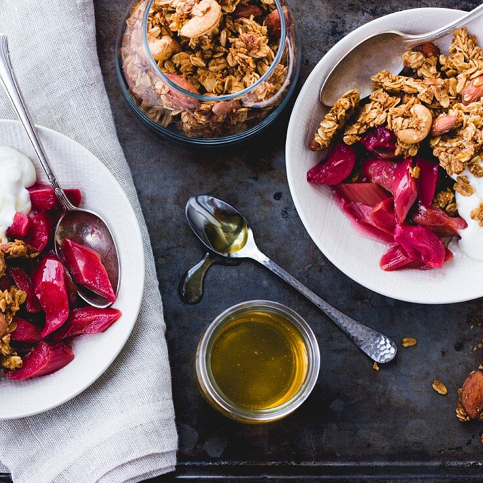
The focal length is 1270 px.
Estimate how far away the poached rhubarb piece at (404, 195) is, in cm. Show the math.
Endpoints: (399, 162), (402, 223)
Actual span ~ 3.2 cm
Span in the image = sqrt((402 - 399)**2 + (223 - 162)**2) = 61 px
Distance from the camera = focal length * actual span / span in the image = 1270 * 3.2 / 61 = 66.6 cm
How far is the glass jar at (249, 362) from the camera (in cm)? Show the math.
Endpoints: (194, 362), (319, 362)
Actual span ~ 6.9 cm
Span in the image = 319 - 194 = 125 px
Distance from the camera = focal length * actual span / span in the image = 1270 * 6.9 / 125 = 70.1 cm
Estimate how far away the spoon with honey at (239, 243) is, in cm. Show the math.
Endpoints: (188, 198), (385, 363)
Actual span ~ 14.5 cm
Span in the image = sqrt((385 - 188)**2 + (363 - 198)**2) = 257 px
Distance from the camera = focal length * actual span / span in the image = 1270 * 14.5 / 257 = 71.7 cm
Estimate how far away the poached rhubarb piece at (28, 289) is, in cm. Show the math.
Endpoints: (15, 267), (36, 312)
Actual span ~ 2.7 cm
Span in the image = sqrt((36 - 15)**2 + (312 - 267)**2) = 50 px
Distance from the camera = focal length * actual span / span in the image = 1270 * 2.7 / 50 = 68.6 cm
